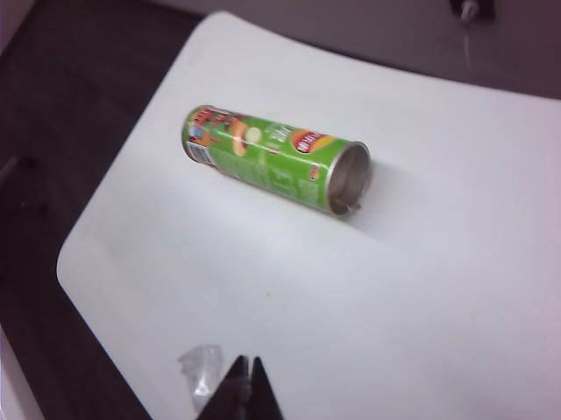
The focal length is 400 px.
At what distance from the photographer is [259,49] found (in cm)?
53.6

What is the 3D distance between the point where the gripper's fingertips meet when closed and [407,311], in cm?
26.5

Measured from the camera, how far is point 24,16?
10.026 ft

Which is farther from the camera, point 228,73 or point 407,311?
point 228,73

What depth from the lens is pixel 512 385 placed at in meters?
0.283

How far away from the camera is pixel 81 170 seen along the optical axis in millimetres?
2022

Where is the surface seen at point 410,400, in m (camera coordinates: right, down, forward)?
(0.096, 0.148, 0.309)

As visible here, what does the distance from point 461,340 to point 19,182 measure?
262.2 centimetres

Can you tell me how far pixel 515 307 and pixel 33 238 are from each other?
2.263 meters

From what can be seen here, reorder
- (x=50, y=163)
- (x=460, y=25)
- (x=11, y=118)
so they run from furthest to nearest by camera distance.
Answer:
(x=11, y=118) → (x=50, y=163) → (x=460, y=25)

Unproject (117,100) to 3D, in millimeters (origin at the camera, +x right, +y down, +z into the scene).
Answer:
(-870, -562, 2069)

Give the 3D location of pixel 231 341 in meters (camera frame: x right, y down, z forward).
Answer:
(-0.054, 0.134, 0.403)

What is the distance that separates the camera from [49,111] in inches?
95.45

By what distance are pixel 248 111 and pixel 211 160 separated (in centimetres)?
10.6

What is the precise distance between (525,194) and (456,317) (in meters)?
0.112

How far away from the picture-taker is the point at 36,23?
3.025m

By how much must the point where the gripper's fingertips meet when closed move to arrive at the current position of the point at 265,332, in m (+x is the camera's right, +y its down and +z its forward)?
(-0.011, 0.084, 0.293)

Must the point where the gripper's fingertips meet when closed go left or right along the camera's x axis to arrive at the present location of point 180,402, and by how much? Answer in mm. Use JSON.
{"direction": "left", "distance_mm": 99}

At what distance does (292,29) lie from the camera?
136.6 cm

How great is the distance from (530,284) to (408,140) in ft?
0.535

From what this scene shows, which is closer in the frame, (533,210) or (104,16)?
(533,210)

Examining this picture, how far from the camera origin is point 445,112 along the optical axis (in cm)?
37.3

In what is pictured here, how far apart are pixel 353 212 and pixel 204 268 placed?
0.184 meters

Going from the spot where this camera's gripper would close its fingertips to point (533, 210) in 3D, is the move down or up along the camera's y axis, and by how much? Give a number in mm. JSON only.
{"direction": "up", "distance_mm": 36}

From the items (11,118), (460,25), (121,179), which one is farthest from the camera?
(11,118)

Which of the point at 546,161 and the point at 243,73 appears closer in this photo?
the point at 546,161

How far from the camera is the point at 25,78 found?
278.4cm
